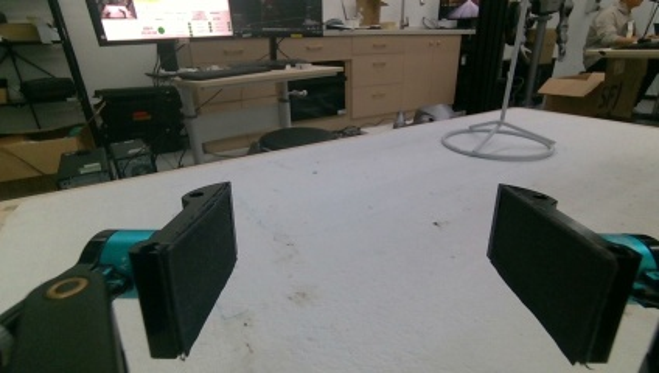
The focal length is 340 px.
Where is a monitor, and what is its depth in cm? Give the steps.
Position in the image: (165, 17)
Endpoints: (101, 20), (230, 20)
Size in pixels = 230 − 101 = 129 px
True size ≈ 53.9 cm
Distance = focal length × true size ÷ size in pixels = 340 × 53.9 ÷ 129 = 142.1 cm
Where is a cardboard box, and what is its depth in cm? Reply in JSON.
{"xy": [586, 90], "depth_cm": 162.6}
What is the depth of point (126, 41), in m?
1.366
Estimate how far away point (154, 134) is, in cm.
224.0
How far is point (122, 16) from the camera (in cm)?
132.2
